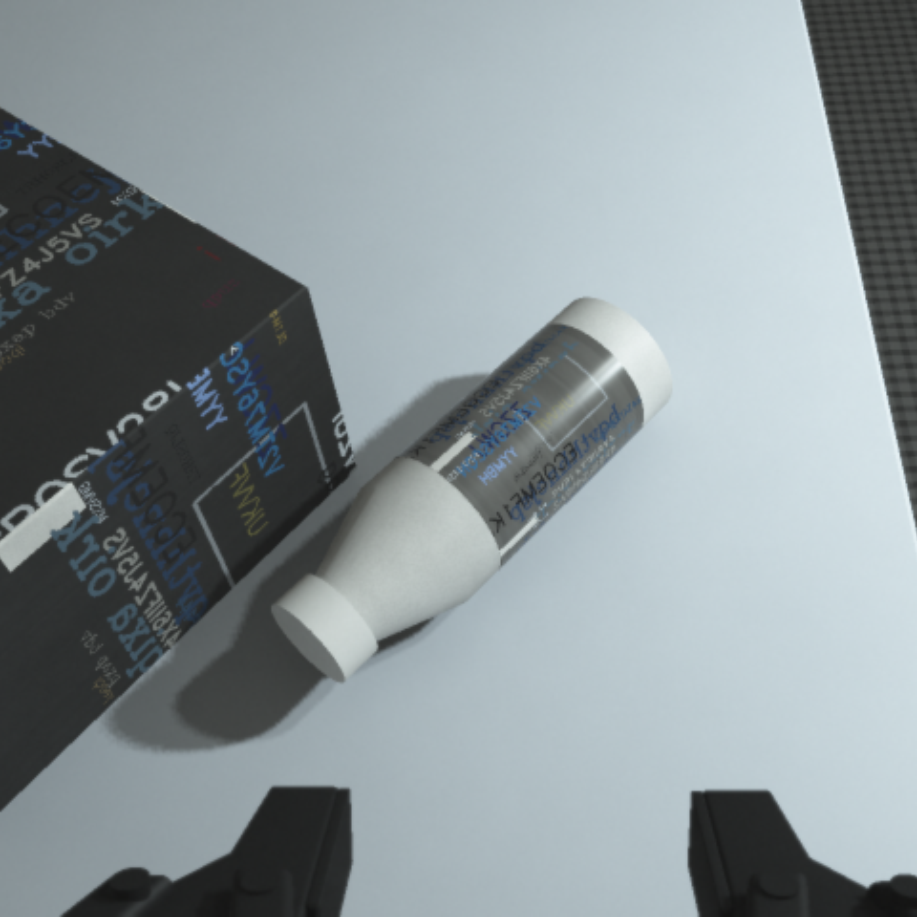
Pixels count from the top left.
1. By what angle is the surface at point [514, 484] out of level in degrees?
47°.
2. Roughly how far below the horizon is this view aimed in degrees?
53°.
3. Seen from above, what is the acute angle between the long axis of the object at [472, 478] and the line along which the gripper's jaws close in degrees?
49°.
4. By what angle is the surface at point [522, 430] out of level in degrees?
22°.
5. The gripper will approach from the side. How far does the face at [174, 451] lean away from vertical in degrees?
0°.
